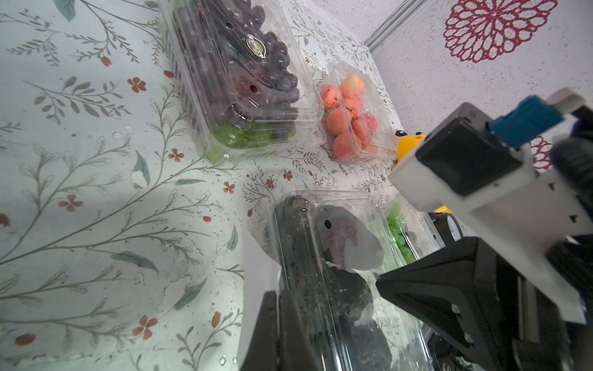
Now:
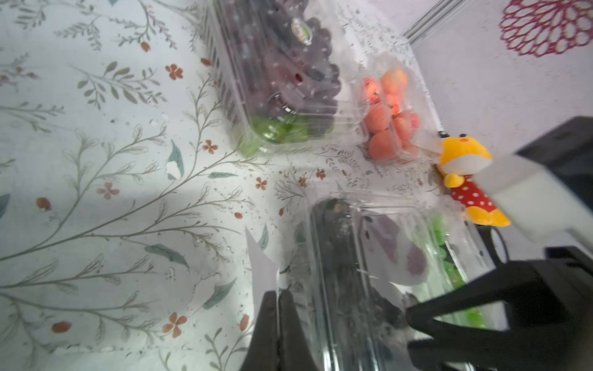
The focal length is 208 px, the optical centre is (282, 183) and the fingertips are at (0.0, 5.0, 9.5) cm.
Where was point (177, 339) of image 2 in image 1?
[148, 340]
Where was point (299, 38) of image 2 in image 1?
[255, 52]
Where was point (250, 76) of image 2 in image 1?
[209, 88]
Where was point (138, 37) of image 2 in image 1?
[98, 52]
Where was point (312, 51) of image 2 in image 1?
[270, 63]
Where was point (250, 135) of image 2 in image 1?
[213, 142]
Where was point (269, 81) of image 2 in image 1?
[226, 92]
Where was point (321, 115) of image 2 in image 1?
[281, 121]
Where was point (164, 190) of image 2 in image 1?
[130, 199]
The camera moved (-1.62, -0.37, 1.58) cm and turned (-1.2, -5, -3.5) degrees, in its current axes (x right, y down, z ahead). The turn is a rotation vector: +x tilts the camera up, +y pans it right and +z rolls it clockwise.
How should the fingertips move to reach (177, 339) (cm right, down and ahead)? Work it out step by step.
Match in image 1: (148, 340)
Lens distortion: small
With the camera's turn undone = (148, 340) rotated by (1.2, 5, 3.5) degrees = (166, 318)
Disparity in y = 318 - 339 = -21 px
Pixels from centre = 318 - 183 = 135 px
Depth = (focal length * move down - pixels from centre * move ahead) / disparity = (208 * (-0.37) - 135 * 1.58) / (-21) = (-76.96 - 213.3) / (-21) = -290.26 / (-21) = 13.8 cm
Right of the camera ≈ -7.0 cm
Down from the camera ≈ 9.7 cm
From the fingertips = (right, down, depth) - fingertips = (-7.0, 9.7, 13.8) - (0.0, 5.0, 9.5) = (-7.0, 4.7, 4.3) cm
Between the fingers? no
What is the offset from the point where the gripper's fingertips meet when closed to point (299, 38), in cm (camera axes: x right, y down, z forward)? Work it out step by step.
Match in image 1: (255, 52)
Lens distortion: small
With the camera's turn undone = (255, 52) rotated by (1.2, 5, 3.5) degrees = (281, 46)
Disparity in x = 281 - 299 = -18 px
Pixels from centre = 281 - 282 = -1 px
Depth = (focal length * move right - pixels from centre * move ahead) / disparity = (208 * (-1.62) - (-1) * 1.58) / (-18) = (-336.96 - (-1.58)) / (-18) = -335.38 / (-18) = 18.6 cm
Right of the camera ≈ 1.6 cm
Down from the camera ≈ -12.1 cm
From the fingertips = (right, down, depth) - fingertips = (1.6, -12.1, 18.6) - (0.0, 5.0, 9.5) = (1.6, -17.1, 9.1) cm
Between the fingers? no
